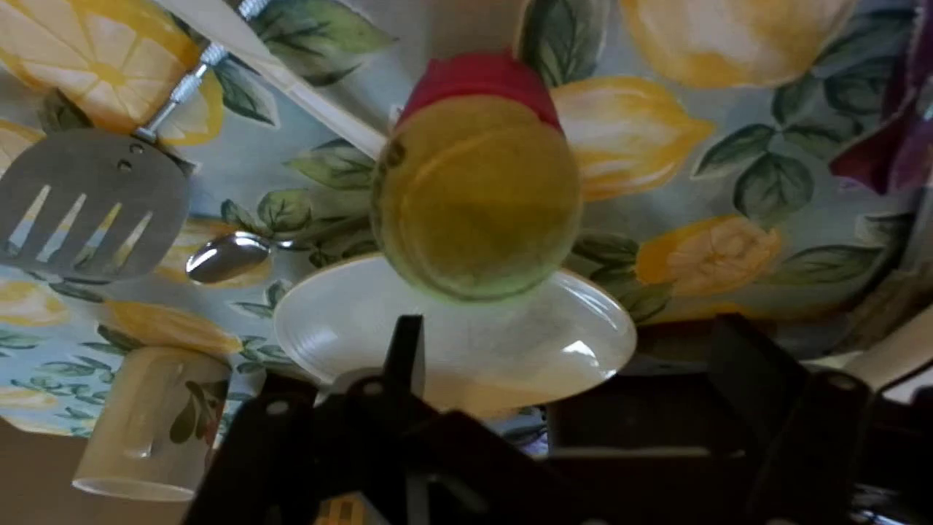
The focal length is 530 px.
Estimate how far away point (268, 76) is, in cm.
18.9
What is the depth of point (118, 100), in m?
0.209
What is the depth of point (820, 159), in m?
0.222
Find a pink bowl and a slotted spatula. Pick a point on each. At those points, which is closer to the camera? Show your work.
Pink bowl: at (483, 79), depth ≈ 15.5 cm
Slotted spatula: at (95, 208), depth ≈ 23.5 cm
Comparison: 15.5 < 23.5
Closer to the camera: pink bowl
